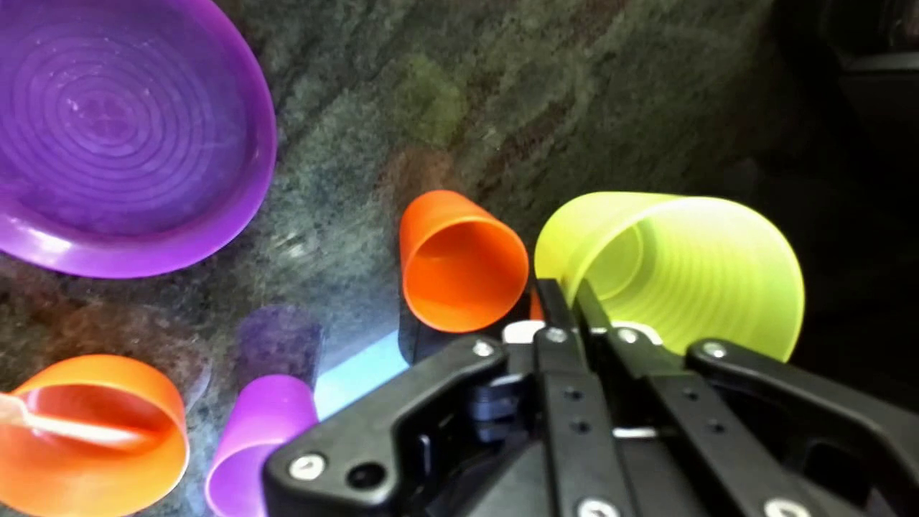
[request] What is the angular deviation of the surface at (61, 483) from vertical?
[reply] 14 deg
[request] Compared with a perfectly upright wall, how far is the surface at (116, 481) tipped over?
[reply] 22 deg
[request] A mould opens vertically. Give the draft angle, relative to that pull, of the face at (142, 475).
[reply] 21 deg
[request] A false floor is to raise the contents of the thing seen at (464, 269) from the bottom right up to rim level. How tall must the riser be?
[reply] 7.3 centimeters
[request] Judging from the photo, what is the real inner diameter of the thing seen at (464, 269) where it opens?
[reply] 7.1 centimeters
